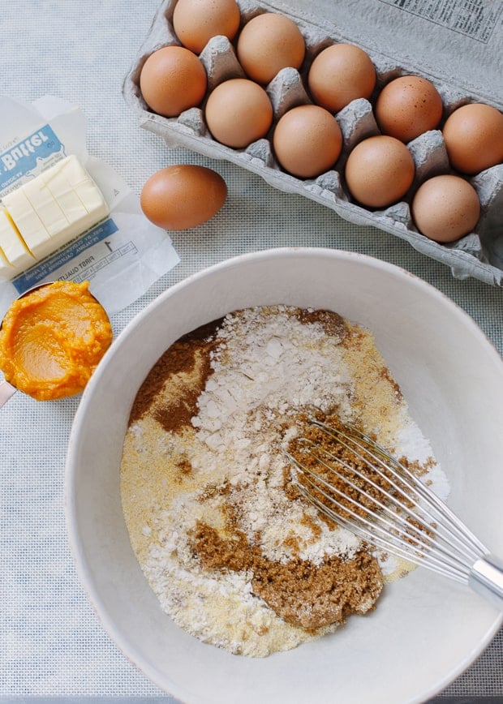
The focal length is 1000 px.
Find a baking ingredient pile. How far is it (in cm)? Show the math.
Pixel: (245, 476)
Endpoints: (235, 651), (279, 306)
Size in pixels = sqrt((279 - 235)^2 + (651 - 306)^2) = 348 px
Physical size: about 23.0 cm
Depth = focal length * physical size / size in pixels = 1000 * 23.0 / 348 = 66.1 cm
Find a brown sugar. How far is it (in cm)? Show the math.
Pixel: (297, 580)
Endpoints: (195, 549), (375, 603)
Size in pixels = sqrt((375 - 195)^2 + (603 - 549)^2) = 188 px
Physical size: about 12.2 cm
Depth = focal length * physical size / size in pixels = 1000 * 12.2 / 188 = 64.9 cm
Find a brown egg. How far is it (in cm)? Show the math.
Pixel: (182, 196)
Endpoints: (140, 204), (226, 187)
Size in pixels = sqrt((226 - 140)^2 + (204 - 187)^2) = 88 px
Physical size: about 5.8 cm
Depth = focal length * physical size / size in pixels = 1000 * 5.8 / 88 = 65.9 cm
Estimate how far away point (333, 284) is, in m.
0.648
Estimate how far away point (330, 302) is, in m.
0.664
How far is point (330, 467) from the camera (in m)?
0.658
